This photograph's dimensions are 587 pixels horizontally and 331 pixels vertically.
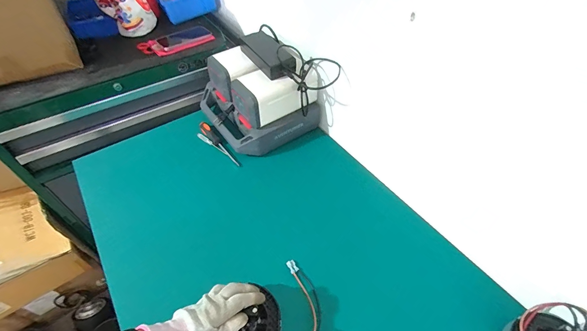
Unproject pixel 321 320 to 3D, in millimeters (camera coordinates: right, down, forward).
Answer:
(48, 269, 526)

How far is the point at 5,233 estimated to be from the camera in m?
0.975

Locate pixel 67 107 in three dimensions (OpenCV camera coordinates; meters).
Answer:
(-0.565, -0.145, 0.759)

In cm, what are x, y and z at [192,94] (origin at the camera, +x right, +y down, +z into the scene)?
(-31.7, -22.1, 95.2)

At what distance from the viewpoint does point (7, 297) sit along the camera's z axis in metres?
0.941

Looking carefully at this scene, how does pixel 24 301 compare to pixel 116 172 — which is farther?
pixel 24 301

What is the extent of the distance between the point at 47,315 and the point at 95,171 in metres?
0.759

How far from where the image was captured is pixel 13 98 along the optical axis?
2.343 ft

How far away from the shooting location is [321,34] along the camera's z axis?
1.088 metres

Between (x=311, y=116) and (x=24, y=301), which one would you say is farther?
(x=24, y=301)

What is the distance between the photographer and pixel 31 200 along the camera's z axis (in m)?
1.045

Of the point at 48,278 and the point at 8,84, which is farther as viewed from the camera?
the point at 48,278

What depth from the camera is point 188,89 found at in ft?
3.056

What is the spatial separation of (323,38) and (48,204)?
1.035 meters

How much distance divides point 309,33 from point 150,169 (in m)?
0.701

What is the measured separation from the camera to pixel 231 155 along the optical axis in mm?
797

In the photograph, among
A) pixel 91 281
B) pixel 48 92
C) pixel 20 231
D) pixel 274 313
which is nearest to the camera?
pixel 274 313

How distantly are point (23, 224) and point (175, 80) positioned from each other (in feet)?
2.339

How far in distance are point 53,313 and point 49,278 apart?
0.220 metres

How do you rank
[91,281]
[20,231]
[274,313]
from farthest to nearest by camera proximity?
[91,281] > [20,231] > [274,313]

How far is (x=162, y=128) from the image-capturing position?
83.9 cm

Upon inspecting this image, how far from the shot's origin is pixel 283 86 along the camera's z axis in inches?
27.94

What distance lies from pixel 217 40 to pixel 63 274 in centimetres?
93.6
